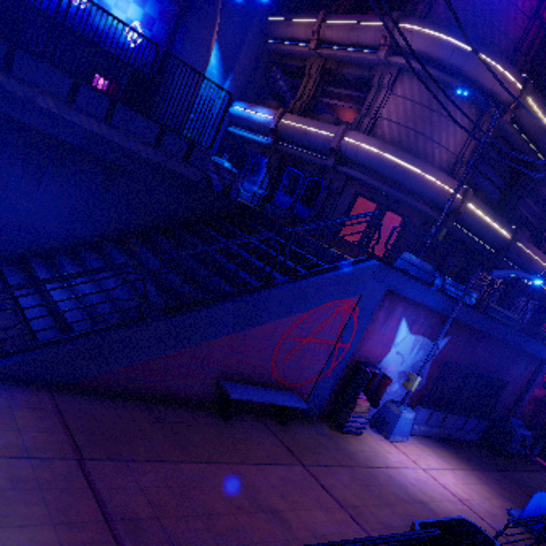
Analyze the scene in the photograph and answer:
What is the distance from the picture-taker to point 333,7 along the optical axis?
27.2 meters

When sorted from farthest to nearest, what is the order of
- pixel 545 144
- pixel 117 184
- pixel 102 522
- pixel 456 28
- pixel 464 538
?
pixel 545 144
pixel 456 28
pixel 117 184
pixel 464 538
pixel 102 522

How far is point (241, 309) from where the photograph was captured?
11356mm

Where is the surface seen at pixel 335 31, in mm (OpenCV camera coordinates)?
(2901, -10587, 25471)

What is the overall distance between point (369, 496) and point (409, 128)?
16.4 m

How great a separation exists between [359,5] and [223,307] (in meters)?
20.9

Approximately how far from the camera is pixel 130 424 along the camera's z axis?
9442 mm

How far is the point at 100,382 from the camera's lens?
33.2 ft

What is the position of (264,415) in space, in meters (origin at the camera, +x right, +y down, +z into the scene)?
(-0.21, 3.66, 12.67)

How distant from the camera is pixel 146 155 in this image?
52.0 ft

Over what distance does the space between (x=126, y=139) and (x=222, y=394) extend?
7.95 metres

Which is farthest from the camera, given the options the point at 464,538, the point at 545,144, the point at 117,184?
the point at 545,144

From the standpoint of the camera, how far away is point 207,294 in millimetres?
12999

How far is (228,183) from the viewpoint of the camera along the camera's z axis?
18.7 meters

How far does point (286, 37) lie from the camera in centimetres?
2886

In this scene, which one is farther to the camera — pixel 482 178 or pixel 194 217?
pixel 482 178

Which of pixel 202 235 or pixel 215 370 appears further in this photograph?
pixel 202 235

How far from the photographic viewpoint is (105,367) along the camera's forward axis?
10.0m

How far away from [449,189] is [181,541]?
62.0ft

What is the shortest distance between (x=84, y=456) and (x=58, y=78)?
1009 cm

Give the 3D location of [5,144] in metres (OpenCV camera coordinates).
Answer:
(-6.59, -3.02, 13.90)

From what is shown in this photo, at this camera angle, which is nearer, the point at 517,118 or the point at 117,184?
the point at 117,184

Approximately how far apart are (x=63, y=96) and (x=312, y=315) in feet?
27.7
